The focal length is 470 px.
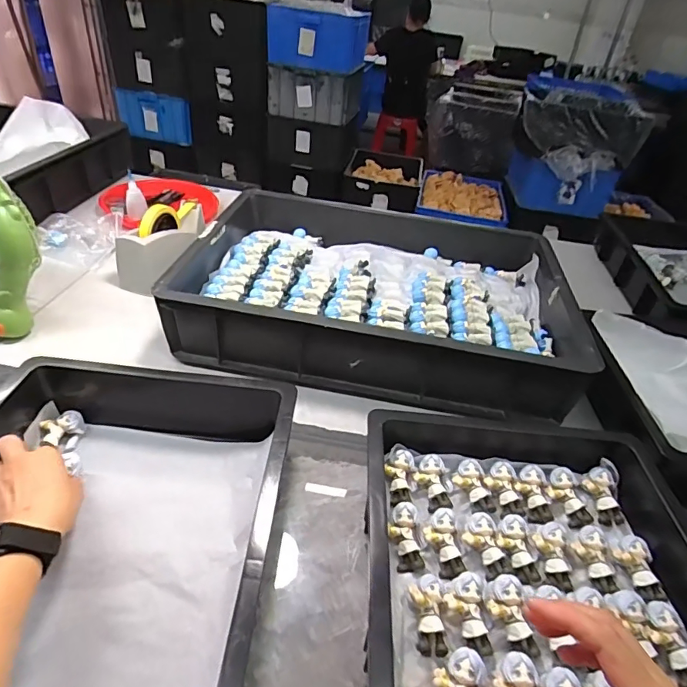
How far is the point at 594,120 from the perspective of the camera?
139.7cm

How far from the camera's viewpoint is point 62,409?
540 millimetres

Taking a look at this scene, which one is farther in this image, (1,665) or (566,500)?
(566,500)

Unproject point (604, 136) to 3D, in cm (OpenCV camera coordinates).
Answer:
(77.1, -60.9, 137.1)

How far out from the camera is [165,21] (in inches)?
73.02

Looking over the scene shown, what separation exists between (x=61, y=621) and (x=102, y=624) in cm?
3.2

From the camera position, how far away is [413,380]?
0.630 m

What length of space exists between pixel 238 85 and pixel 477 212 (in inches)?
43.76

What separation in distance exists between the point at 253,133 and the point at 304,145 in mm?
244

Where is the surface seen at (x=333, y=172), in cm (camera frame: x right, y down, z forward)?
(-3.9, -70.2, 190.7)

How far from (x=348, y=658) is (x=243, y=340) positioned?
395 mm

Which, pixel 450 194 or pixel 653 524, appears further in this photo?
pixel 450 194

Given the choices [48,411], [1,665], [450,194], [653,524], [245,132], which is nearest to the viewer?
[1,665]

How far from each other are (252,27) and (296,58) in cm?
20.7

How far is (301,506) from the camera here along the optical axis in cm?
50.8

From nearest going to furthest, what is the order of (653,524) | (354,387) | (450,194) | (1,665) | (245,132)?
(1,665)
(653,524)
(354,387)
(450,194)
(245,132)

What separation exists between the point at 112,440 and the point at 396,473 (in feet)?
1.076

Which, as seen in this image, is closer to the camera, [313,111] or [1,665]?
[1,665]

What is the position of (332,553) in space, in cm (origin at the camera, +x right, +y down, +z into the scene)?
(-1.1, 21.1, 46.8)

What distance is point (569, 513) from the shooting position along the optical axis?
47.4 centimetres

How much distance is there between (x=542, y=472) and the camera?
49.1 cm

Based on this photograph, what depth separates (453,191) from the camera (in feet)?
6.027

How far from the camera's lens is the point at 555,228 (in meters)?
1.475
